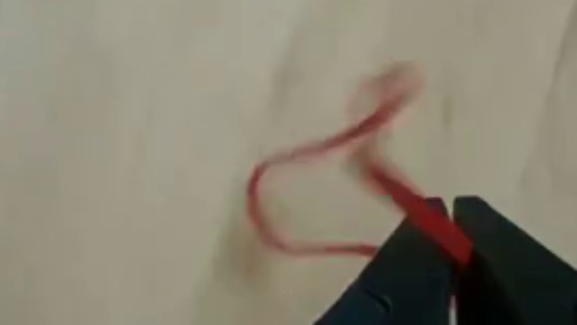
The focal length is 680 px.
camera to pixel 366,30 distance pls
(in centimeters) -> 35.1 cm
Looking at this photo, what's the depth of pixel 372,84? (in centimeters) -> 35.1 cm
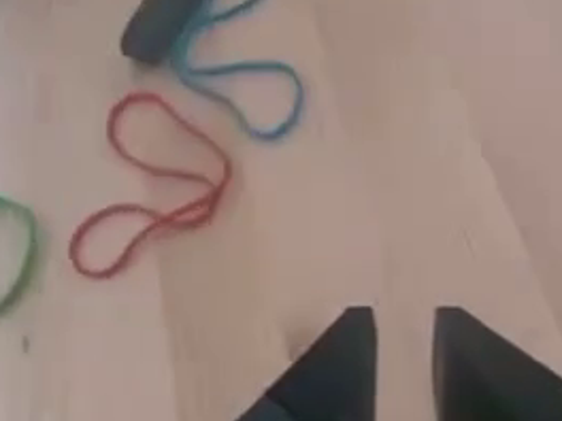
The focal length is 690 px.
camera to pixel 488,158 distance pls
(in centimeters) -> 26.0 cm
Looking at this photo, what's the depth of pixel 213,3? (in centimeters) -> 35.3 cm
